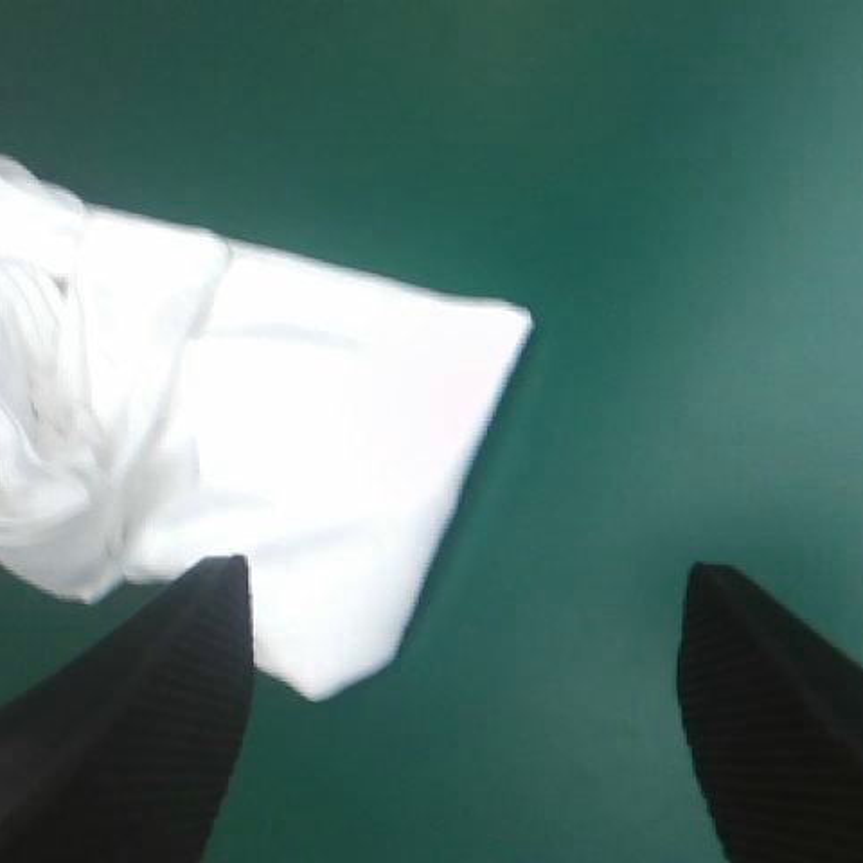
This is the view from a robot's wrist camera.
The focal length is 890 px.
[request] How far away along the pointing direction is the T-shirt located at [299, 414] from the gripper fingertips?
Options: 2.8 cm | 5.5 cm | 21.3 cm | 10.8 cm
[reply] 21.3 cm
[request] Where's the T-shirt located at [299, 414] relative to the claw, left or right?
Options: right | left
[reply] left
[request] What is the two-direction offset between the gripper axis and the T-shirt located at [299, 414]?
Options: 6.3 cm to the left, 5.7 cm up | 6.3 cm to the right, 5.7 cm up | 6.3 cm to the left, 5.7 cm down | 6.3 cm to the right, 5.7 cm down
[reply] 6.3 cm to the left, 5.7 cm down
